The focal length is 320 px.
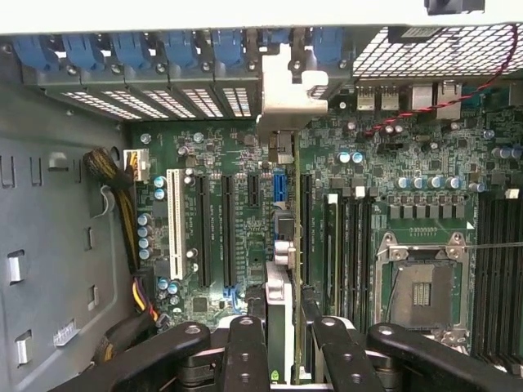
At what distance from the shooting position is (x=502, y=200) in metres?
0.251

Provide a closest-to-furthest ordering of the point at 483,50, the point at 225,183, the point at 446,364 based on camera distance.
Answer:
the point at 446,364, the point at 483,50, the point at 225,183

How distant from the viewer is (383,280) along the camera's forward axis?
26.0cm

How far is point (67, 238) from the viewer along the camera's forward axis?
18.0cm

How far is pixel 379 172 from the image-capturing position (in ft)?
0.833

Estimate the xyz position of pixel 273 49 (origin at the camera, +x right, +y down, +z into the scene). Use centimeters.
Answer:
(0.6, -6.7, 14.2)

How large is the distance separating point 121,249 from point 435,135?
26.0 centimetres

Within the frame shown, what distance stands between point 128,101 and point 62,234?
82mm

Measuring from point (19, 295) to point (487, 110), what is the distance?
0.325 meters

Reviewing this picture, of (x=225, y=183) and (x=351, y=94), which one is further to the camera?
(x=225, y=183)

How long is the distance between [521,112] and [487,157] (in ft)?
0.144

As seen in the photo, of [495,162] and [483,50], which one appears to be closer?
[483,50]

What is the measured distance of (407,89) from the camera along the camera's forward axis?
231mm

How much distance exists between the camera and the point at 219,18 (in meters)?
0.102

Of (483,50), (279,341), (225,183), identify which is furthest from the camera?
(225,183)

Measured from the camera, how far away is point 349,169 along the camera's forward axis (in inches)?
10.00

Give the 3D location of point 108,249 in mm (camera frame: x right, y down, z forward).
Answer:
(-108, 34, 227)

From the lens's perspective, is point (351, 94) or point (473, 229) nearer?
point (351, 94)

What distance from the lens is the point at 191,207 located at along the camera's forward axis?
25.7cm

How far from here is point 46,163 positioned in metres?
0.163

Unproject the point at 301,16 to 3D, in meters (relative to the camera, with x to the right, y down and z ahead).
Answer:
(0.013, -0.059, 0.102)

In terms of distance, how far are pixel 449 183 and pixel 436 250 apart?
5.4 centimetres

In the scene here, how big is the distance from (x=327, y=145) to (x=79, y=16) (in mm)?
188
